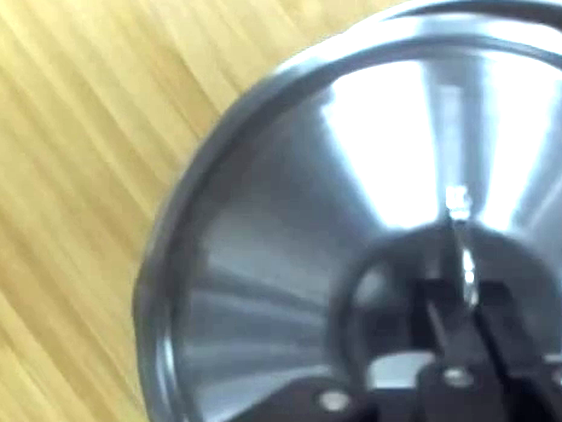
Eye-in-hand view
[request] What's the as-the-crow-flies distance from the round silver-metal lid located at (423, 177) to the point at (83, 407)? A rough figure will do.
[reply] Just about 13 cm.
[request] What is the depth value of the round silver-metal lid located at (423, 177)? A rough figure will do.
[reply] Looks like 16 cm.
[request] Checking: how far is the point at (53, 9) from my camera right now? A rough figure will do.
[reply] About 23 cm from the camera.
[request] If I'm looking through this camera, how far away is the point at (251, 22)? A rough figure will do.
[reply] About 23 cm.
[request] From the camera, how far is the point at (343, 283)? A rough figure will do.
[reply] The point at (343, 283) sits about 17 cm away.
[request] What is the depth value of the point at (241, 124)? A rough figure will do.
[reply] The depth is 16 cm.
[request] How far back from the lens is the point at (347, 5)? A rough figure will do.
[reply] Estimated at 23 cm.
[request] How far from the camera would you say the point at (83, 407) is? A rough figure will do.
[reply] 24 cm from the camera.
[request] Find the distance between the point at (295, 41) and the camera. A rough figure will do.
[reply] The point at (295, 41) sits about 23 cm away.
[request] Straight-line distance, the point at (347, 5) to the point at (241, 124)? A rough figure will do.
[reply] Just about 8 cm.
